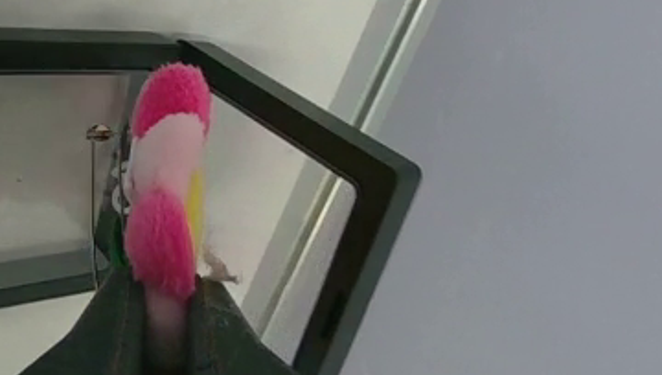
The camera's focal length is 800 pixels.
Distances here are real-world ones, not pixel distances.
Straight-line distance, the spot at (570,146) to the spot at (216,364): 21.4 cm.
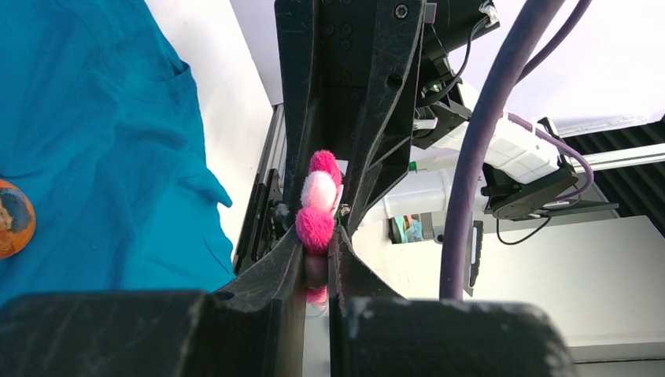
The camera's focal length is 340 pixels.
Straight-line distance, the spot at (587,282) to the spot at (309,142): 287.5 cm.
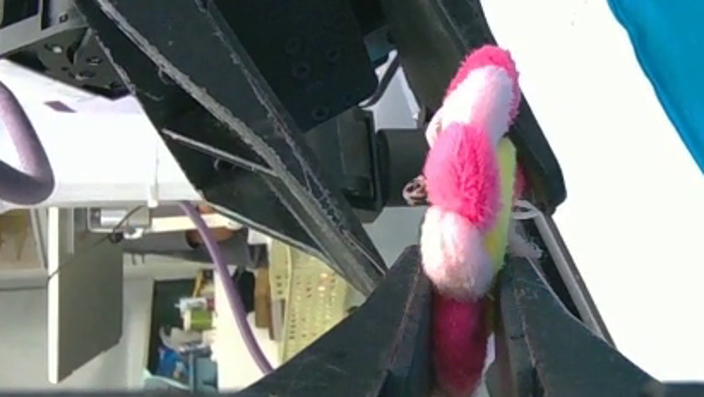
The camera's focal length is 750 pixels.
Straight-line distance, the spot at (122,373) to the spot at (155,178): 280.6 cm.
